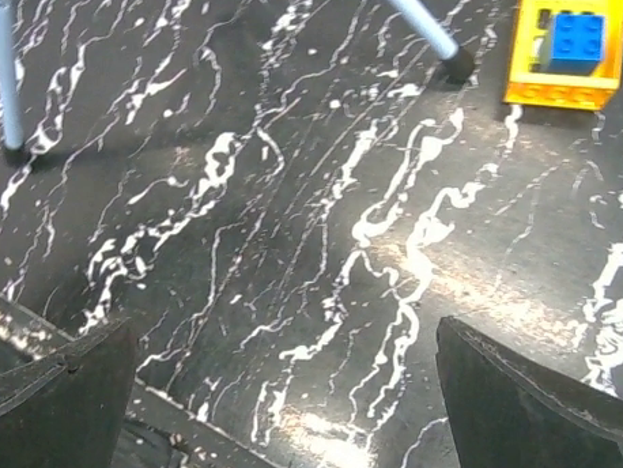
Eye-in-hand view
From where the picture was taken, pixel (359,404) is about 36.7 cm away.
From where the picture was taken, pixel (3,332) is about 42.9 cm away.
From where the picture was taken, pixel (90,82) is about 45.4 cm away.
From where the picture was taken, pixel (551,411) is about 8.5 cm away.
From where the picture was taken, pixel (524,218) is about 37.6 cm away.
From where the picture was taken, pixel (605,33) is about 37.8 cm away.
